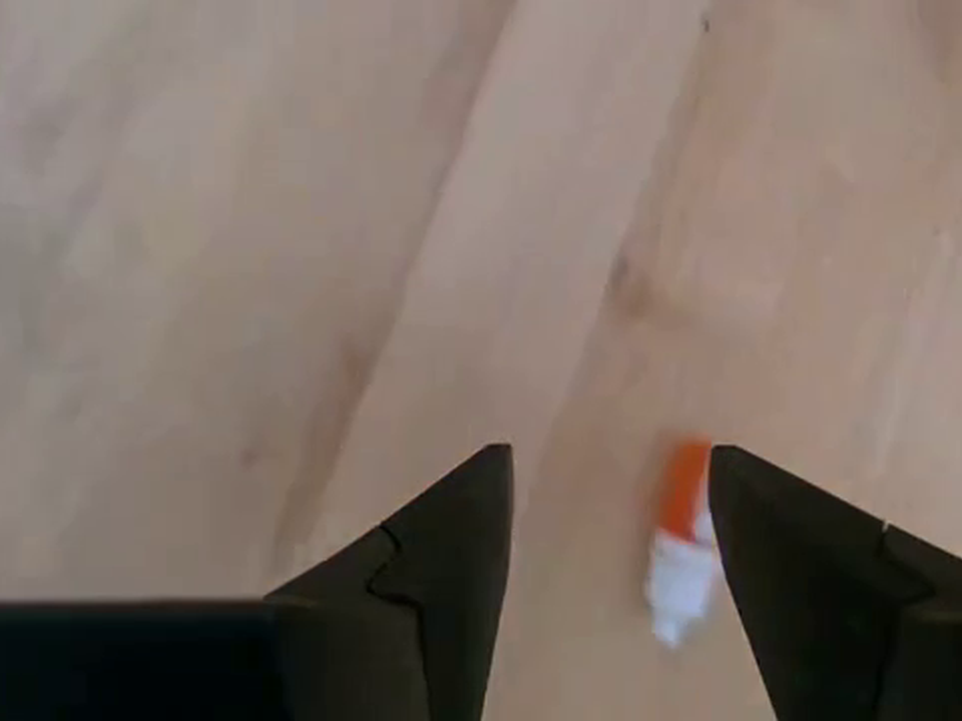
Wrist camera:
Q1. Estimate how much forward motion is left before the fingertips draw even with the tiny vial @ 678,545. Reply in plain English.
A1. About 40 mm, forward only.

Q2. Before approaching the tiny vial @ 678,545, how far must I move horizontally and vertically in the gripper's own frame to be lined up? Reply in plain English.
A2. The gripper should go 20 mm right and 42 mm down.

